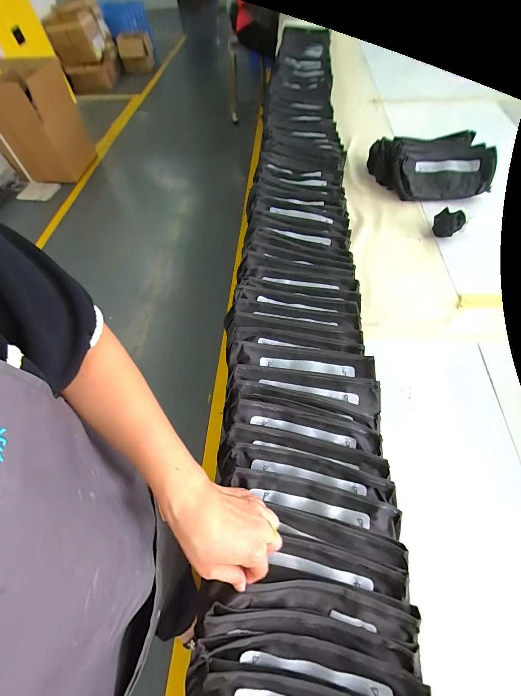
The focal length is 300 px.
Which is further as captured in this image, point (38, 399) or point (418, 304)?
point (418, 304)

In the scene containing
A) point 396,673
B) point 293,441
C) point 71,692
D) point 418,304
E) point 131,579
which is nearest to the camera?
point 71,692

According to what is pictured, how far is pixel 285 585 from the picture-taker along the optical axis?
33.3 centimetres

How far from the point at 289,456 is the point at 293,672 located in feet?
0.722

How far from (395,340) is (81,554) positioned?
554 millimetres

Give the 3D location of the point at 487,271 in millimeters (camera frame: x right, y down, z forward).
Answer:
(668, -225, 880)

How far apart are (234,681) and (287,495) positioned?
185 millimetres

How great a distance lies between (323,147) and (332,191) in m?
0.248

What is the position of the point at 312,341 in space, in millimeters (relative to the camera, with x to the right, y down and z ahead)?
(94, -13, 543)

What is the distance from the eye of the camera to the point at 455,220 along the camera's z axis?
0.708m

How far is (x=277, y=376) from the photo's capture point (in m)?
0.499

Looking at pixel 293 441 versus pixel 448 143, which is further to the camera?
pixel 448 143

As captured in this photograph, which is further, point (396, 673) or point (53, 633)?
point (396, 673)

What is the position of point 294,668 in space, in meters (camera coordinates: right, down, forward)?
(0.036, 0.342, 0.321)

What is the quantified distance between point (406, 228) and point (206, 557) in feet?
2.690

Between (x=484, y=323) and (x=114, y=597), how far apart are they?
690 millimetres

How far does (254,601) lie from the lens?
33.3 centimetres

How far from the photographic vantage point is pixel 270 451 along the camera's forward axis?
0.431m

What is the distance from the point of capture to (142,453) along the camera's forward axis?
283 mm

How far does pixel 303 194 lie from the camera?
78.1cm

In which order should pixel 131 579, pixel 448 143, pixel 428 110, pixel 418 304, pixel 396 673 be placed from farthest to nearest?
1. pixel 428 110
2. pixel 448 143
3. pixel 418 304
4. pixel 396 673
5. pixel 131 579

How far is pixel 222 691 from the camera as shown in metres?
0.303

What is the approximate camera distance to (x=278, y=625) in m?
0.332
